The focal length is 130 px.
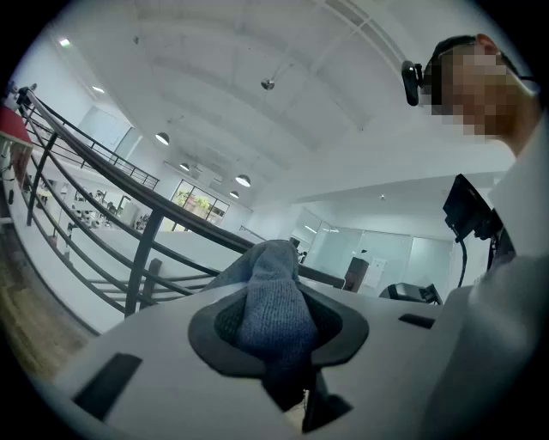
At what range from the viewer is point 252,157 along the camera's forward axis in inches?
173.46

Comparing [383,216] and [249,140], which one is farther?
[249,140]

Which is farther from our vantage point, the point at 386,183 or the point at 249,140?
the point at 249,140

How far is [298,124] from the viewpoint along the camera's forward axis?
261.6 centimetres

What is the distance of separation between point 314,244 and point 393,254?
7.363ft

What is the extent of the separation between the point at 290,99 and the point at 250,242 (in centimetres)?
295.5

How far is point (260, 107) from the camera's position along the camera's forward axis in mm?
2508

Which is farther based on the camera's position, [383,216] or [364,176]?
[383,216]

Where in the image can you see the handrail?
(103, 168)

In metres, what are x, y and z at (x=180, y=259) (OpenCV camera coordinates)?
(-0.484, 0.215, 0.563)

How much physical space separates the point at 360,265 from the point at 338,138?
8.885ft

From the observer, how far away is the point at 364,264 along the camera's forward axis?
1100 mm

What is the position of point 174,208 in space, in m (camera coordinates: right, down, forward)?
(-0.489, -0.048, 0.539)

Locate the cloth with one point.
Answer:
(272, 306)

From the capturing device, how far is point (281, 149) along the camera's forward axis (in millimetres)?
3604

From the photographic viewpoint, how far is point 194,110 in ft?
9.439

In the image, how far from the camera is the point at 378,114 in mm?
1548

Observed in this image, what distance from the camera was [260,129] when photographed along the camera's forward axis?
312.9 cm

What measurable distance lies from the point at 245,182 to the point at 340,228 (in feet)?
10.756
